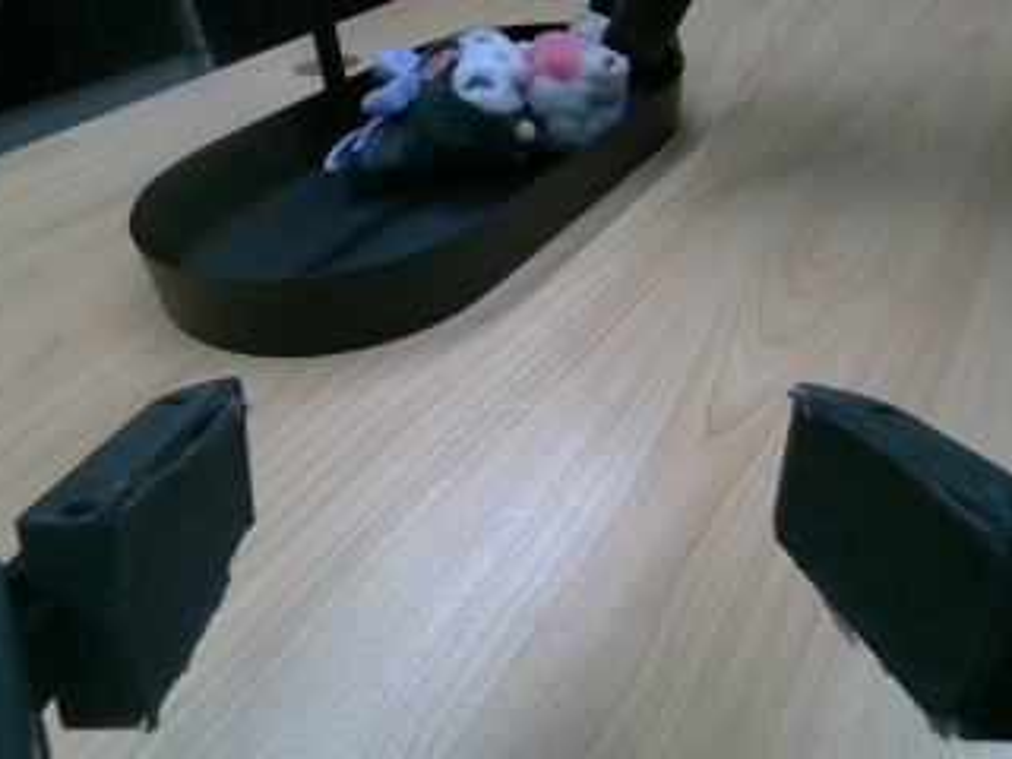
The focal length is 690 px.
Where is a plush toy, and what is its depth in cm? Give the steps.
Position in the image: (577, 86)
Edge pixels: (525, 94), (627, 72)
Size in pixels = √((627 - 525)² + (94 - 72)²) = 104 px
Physical size ≈ 4.3 cm
Depth = focal length · physical size / size in pixels = 690 · 4.3 / 104 = 28.5 cm
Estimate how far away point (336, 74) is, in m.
0.335
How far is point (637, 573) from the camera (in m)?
0.157
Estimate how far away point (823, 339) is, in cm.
21.1
